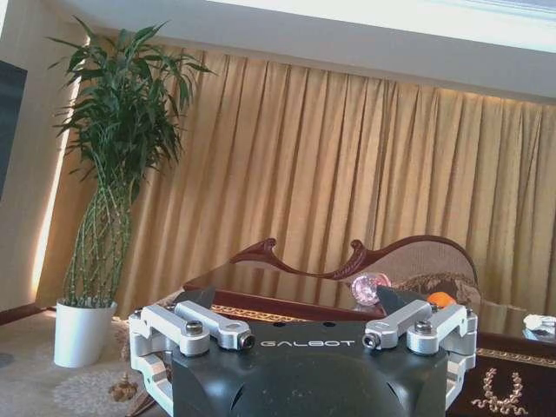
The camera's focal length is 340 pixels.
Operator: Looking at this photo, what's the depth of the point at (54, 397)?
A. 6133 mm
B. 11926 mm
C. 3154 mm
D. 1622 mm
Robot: D.
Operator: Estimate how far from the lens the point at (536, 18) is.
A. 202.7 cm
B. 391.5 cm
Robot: A.
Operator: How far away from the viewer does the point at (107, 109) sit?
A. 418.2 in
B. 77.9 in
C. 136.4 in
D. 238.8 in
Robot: B.
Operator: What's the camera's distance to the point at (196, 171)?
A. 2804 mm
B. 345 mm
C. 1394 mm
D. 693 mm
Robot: A.
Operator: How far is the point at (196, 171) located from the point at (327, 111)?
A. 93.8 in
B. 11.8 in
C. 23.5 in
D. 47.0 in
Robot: D.
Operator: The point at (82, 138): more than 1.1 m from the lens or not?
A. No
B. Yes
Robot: B.
